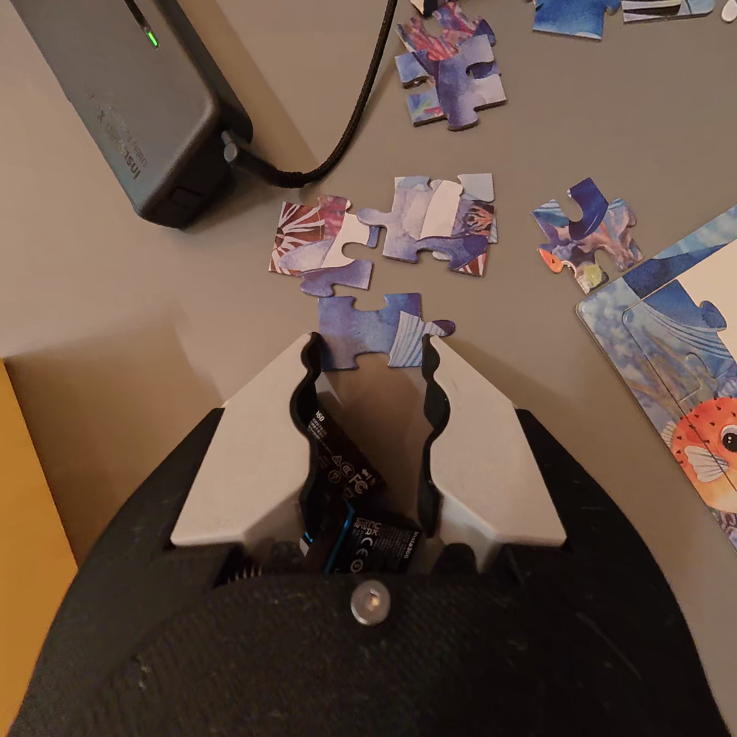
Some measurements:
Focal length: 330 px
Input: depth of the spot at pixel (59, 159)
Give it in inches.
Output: About 6.4 inches from the camera.
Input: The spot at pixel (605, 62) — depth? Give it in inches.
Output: The camera is 6.5 inches from the spot at pixel (605, 62).
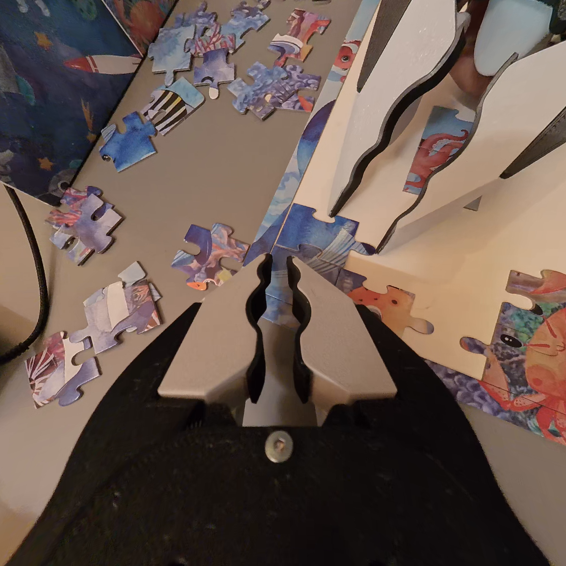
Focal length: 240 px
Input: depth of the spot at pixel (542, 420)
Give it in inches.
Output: About 5.0 inches from the camera.
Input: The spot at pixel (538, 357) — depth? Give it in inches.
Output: The camera is 5.2 inches from the spot at pixel (538, 357).
